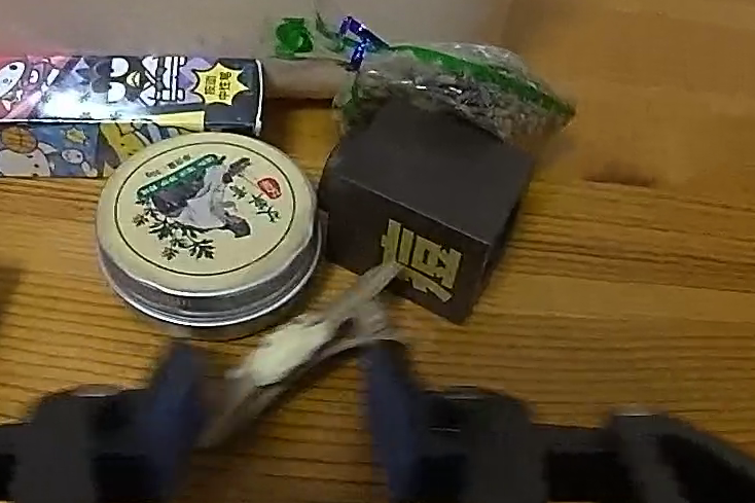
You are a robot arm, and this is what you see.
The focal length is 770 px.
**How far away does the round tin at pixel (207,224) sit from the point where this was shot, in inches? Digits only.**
6.9

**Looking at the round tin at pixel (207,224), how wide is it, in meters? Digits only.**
0.051

